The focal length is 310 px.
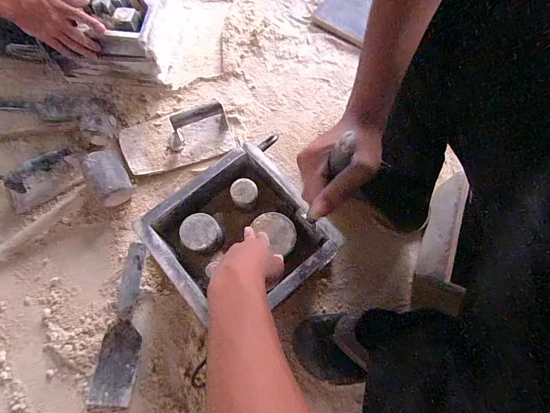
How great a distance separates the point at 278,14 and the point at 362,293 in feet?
2.35

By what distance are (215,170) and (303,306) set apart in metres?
0.29

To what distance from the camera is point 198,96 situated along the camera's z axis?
703 mm

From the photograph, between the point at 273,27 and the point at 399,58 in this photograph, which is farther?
the point at 273,27

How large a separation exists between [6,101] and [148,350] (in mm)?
640

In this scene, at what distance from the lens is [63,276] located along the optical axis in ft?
1.91

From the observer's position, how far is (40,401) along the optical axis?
1.685 ft

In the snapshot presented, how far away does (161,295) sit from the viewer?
0.56 metres

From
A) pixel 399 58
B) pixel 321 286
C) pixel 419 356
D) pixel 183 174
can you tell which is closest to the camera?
pixel 399 58

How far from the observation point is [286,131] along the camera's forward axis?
2.217ft

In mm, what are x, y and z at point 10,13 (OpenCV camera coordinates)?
(-464, -339, 546)

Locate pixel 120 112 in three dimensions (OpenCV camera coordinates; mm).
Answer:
(-343, -208, 686)

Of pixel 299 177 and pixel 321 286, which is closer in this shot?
pixel 321 286

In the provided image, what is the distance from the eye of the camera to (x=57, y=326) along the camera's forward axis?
548mm

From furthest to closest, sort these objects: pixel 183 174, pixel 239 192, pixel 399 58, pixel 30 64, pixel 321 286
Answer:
pixel 30 64
pixel 183 174
pixel 321 286
pixel 239 192
pixel 399 58

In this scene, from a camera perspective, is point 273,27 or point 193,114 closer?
point 193,114

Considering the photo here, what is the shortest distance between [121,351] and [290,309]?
0.994 feet

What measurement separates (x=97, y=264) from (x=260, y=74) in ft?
1.77

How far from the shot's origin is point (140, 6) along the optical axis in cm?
63.4

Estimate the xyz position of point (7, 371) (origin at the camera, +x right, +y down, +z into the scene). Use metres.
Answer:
(-0.458, 0.282, 0.528)

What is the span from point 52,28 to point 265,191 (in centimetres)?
49.8

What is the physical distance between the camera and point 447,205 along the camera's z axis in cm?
54.4

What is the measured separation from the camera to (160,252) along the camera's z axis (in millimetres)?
467
